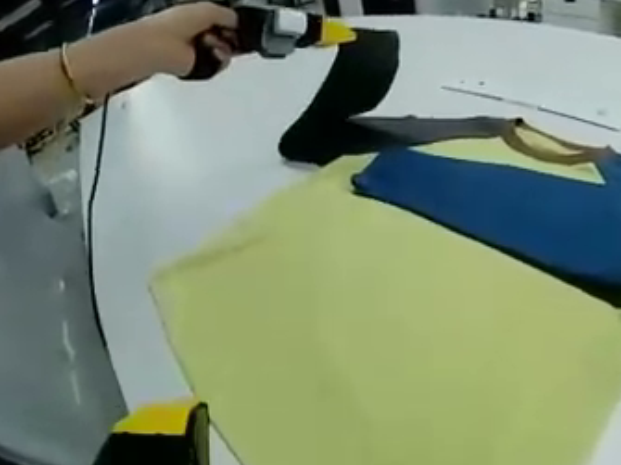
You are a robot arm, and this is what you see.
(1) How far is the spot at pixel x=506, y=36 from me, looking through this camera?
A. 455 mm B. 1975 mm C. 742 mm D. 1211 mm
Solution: C. 742 mm
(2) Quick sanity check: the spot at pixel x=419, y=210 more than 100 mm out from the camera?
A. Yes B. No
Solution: A. Yes
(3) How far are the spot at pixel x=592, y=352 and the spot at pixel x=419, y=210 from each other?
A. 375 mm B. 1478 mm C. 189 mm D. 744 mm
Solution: C. 189 mm
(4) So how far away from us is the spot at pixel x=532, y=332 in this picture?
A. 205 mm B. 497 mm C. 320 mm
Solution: A. 205 mm
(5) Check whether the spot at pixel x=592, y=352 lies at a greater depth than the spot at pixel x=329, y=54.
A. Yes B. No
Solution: B. No
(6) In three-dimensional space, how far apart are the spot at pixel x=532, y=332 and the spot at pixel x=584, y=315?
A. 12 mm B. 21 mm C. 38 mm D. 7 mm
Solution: C. 38 mm
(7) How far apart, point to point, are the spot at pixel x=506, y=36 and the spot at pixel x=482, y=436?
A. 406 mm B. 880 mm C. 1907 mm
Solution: B. 880 mm
